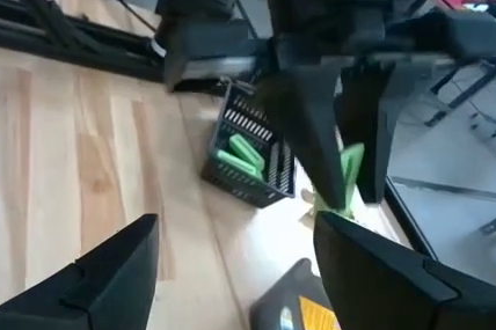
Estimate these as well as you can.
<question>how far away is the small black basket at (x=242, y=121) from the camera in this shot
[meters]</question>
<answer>0.532</answer>
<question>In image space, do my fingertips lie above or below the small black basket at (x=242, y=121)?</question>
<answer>below</answer>
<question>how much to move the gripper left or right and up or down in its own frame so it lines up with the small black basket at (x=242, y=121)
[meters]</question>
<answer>right: 0.036, down: 0.068</answer>
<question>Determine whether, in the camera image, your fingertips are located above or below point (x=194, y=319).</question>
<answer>above</answer>
